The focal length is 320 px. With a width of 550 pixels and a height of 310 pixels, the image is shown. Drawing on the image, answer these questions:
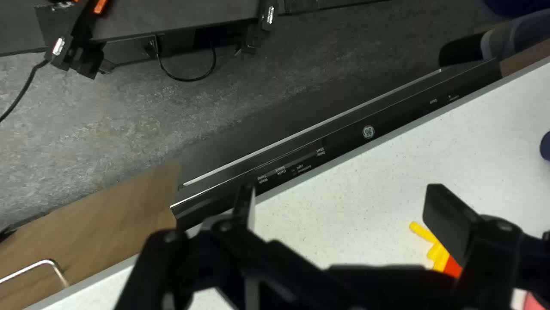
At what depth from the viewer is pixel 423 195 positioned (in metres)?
0.47

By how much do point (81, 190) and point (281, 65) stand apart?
90.0 centimetres

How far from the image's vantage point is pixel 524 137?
50.2cm

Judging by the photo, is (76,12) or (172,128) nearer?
(76,12)

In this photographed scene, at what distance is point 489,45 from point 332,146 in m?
1.09

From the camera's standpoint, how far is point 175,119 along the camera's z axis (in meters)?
1.20

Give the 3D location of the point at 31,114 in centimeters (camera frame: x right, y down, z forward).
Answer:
(-85.3, -14.4, 110.0)

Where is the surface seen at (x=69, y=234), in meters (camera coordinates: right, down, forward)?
(-0.449, 0.170, 0.686)

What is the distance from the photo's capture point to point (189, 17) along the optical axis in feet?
1.27

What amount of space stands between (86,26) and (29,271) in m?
0.45

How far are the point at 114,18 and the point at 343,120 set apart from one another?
36.0 cm

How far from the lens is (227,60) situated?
3.952 ft

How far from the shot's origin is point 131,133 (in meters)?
1.18

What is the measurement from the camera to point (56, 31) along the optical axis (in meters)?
0.32

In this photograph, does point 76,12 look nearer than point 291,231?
Yes

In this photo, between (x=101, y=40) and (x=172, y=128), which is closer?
(x=101, y=40)

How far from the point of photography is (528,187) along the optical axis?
52.0 cm
